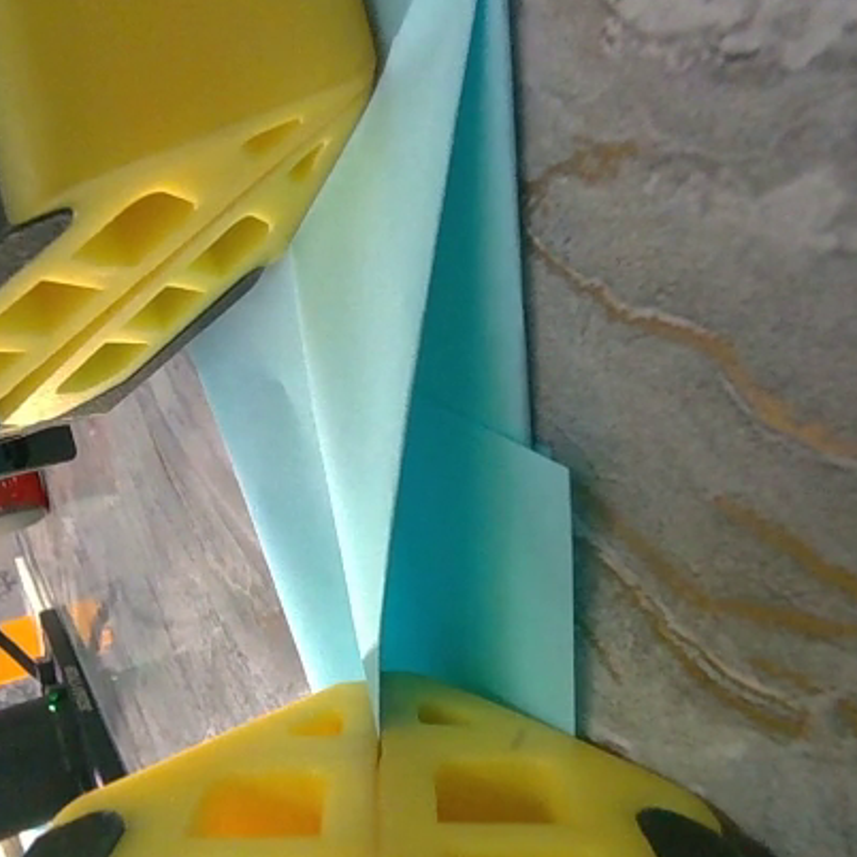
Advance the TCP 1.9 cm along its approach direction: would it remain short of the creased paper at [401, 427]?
No

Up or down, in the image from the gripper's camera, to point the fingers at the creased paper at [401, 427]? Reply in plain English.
Up, in the image.

